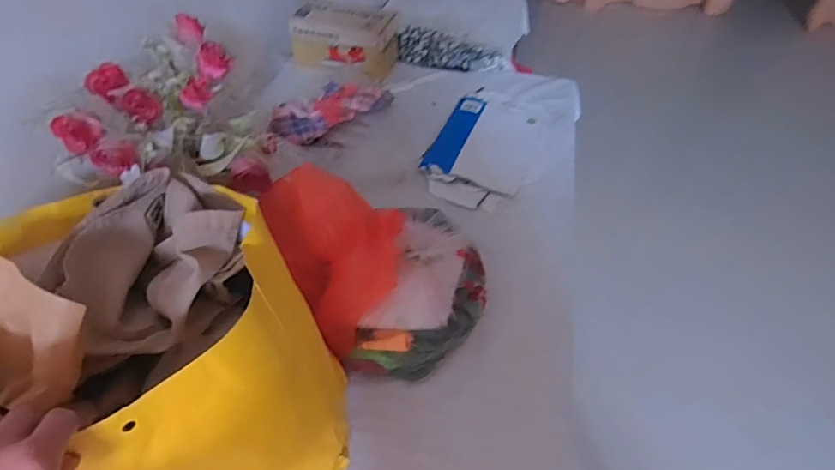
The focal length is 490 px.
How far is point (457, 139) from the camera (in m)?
1.07
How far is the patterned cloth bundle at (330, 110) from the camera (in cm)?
108.0
